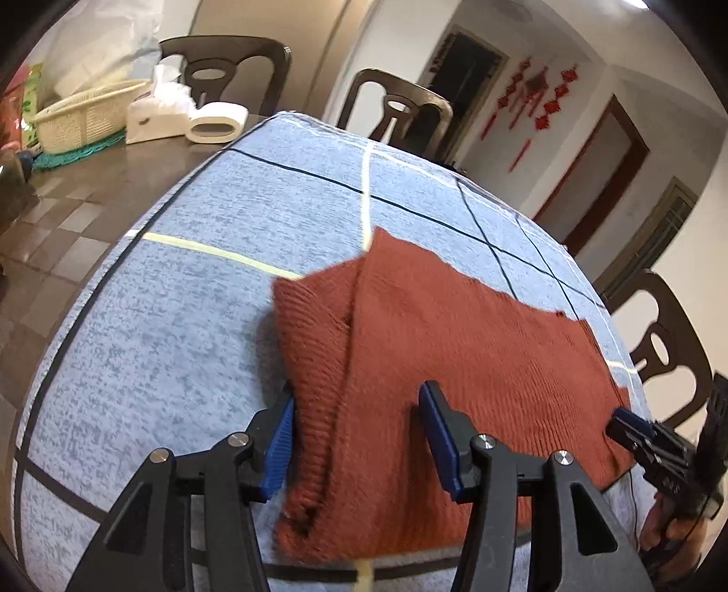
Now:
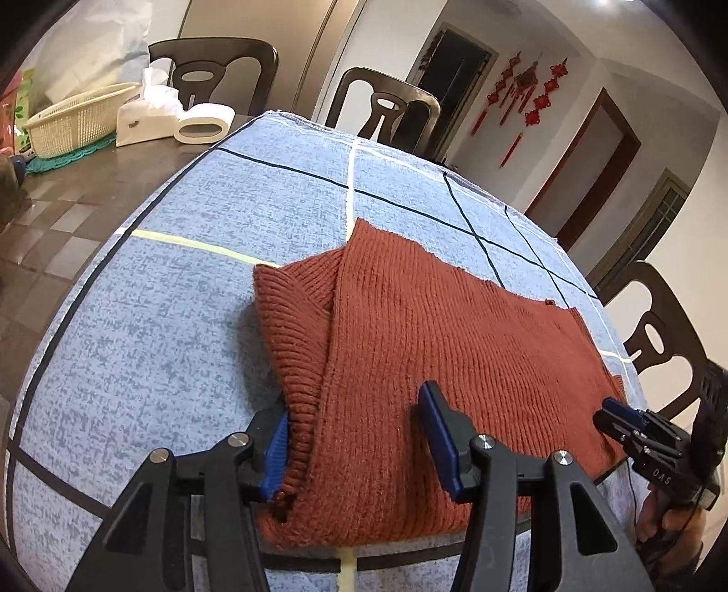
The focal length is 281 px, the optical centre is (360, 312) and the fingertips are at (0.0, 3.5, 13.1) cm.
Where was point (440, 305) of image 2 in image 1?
[456, 318]
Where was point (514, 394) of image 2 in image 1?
[527, 408]
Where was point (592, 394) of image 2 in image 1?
[600, 406]
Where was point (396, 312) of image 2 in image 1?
[415, 326]
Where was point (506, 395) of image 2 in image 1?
[519, 409]
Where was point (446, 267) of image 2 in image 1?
[461, 278]
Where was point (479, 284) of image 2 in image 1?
[494, 295]
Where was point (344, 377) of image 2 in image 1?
[363, 395]
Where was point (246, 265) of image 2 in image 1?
[264, 274]
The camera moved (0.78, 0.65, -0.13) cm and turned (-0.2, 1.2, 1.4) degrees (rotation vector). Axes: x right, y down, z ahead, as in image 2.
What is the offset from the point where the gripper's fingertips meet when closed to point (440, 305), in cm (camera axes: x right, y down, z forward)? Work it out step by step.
Same point in image 1: (456, 318)
Lens distortion: too large to triangulate
Depth by eye ≈ 18.2 cm
Right of the camera ≈ 5.4 cm
Down from the camera ≈ -0.5 cm
Offset = (right, down, depth) − fingertips = (5.4, -0.5, 18.2) − (0.0, 3.5, 13.1) = (5.4, -4.0, 5.1) cm
Between the fingers? no
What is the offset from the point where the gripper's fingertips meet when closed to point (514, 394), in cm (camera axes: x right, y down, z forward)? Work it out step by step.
Same point in image 1: (527, 408)
Lens distortion: too large to triangulate
Depth by eye ≈ 14.7 cm
Right of the camera ≈ 9.4 cm
Down from the camera ≈ 5.0 cm
Offset = (right, down, depth) − fingertips = (9.4, 5.0, 14.7) − (0.0, 3.5, 13.1) = (9.4, 1.5, 1.6) cm
Between the fingers? no
